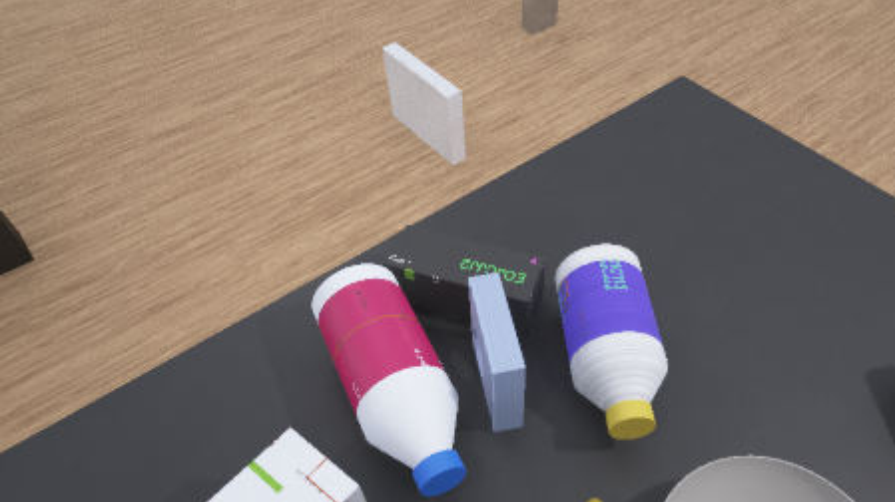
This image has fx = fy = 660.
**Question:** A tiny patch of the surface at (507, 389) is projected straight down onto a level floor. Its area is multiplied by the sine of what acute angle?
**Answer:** Around 0 degrees.

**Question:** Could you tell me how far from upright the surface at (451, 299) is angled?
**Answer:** Around 0 degrees.

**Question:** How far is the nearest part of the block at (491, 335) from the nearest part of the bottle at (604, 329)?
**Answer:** Around 1.4in.

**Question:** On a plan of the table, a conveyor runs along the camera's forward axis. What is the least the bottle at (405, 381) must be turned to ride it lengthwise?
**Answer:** Around 20 degrees.

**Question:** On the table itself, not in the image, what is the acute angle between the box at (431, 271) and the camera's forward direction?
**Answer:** Around 64 degrees.

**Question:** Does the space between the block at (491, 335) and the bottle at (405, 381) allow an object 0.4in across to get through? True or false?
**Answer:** True.

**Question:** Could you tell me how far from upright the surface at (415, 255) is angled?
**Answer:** Around 90 degrees.

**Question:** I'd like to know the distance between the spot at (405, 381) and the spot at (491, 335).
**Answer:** Around 2.4in.

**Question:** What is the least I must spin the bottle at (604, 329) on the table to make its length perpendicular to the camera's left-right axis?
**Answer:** Around 2 degrees.

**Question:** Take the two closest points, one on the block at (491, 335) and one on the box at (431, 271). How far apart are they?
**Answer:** Around 0.3in.

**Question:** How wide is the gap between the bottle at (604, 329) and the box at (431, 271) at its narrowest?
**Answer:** Around 0.4in.

